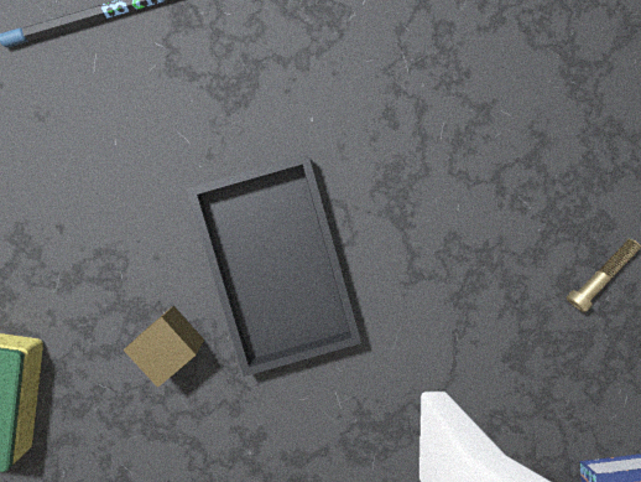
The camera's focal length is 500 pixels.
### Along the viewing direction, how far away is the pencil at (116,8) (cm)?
25.4

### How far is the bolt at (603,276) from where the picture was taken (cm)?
28.1

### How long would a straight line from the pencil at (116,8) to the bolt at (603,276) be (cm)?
29.9

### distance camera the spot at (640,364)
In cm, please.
29.8

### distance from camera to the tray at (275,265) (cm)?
27.7

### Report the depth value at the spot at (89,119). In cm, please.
26.6

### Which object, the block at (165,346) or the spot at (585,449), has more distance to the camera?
spot at (585,449)

